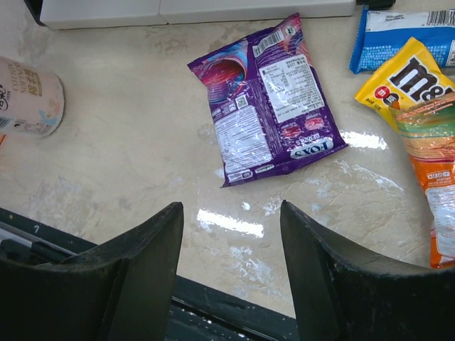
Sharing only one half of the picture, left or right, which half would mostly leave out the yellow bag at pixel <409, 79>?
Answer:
left
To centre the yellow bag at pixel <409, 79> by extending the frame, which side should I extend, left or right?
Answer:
right
